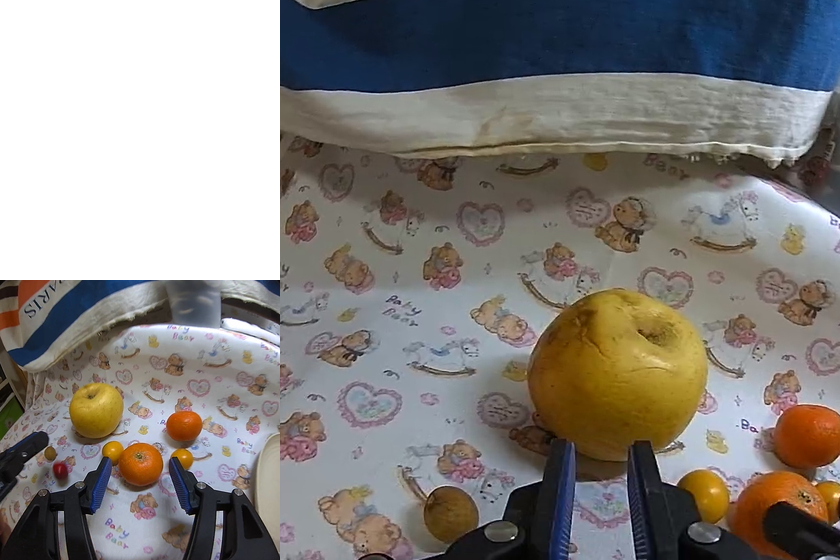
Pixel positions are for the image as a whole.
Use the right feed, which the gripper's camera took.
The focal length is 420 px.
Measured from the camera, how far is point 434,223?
0.959ft

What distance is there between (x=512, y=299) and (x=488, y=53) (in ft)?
0.54

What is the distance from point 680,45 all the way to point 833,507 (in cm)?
26.4

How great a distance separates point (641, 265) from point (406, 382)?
16.3 cm

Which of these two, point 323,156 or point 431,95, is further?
point 323,156

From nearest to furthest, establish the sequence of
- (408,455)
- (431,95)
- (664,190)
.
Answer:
1. (408,455)
2. (431,95)
3. (664,190)

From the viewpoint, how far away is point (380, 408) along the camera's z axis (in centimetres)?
20.2

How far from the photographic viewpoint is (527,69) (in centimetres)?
20.1

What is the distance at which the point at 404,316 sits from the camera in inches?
10.86

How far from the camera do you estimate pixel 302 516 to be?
13.5 cm

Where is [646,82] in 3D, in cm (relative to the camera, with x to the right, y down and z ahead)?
(4.2, -10.4, 19.7)

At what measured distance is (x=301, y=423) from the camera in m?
0.18

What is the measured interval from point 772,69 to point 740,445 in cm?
22.6

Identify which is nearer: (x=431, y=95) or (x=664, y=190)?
(x=431, y=95)

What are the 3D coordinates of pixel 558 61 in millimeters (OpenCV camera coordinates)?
(-3, -115, 198)

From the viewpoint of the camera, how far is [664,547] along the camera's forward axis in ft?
0.22

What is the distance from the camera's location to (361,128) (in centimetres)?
20.5
